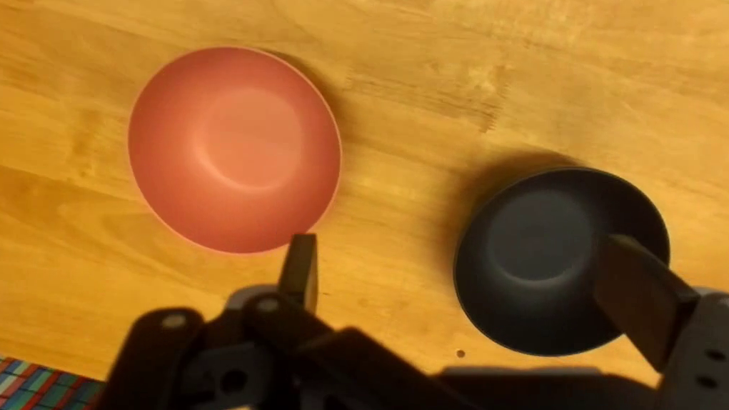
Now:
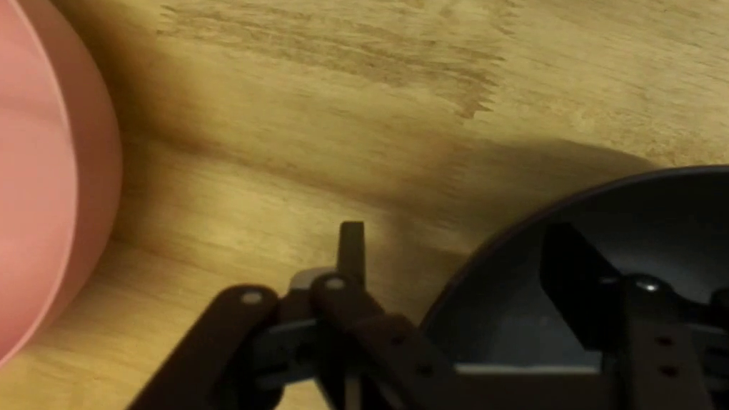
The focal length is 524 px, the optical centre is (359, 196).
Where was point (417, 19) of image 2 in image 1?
[464, 89]
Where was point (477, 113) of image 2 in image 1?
[488, 130]
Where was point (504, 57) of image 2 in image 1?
[501, 107]
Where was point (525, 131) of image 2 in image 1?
[508, 139]
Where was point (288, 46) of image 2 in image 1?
[405, 98]
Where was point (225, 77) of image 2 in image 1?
[373, 110]
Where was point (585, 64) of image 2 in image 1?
[535, 112]
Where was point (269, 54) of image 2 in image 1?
[395, 101]
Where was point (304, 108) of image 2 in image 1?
[410, 126]
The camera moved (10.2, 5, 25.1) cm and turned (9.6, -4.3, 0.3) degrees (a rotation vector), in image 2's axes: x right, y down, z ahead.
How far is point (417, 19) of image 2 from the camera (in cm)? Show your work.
Same point in image 1: (464, 89)
Lens distortion: small
With the camera's turn undone = (464, 89) rotated by (-9.6, 4.3, -0.3) degrees = (503, 177)
Disparity in y = 177 - 19 = 158 px
Pixels from centre = 177 - 196 = -19 px
Depth = (focal length * move down - pixels from centre * move ahead) / disparity = (524 * 5 - (-19) * 25.1) / 158 = (2620 - (-476.9)) / 158 = 3096.9 / 158 = 19.6 cm
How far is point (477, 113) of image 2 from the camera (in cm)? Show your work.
Same point in image 1: (488, 130)
Lens distortion: small
With the camera's turn undone = (488, 130) rotated by (-9.6, 4.3, -0.3) degrees = (529, 217)
Disparity in y = 217 - 113 = 104 px
Pixels from centre = 217 - 196 = 21 px
Depth = (focal length * move down - pixels from centre * move ahead) / disparity = (524 * 5 - 21 * 25.1) / 104 = (2620 - 527.1) / 104 = 2092.9 / 104 = 20.1 cm
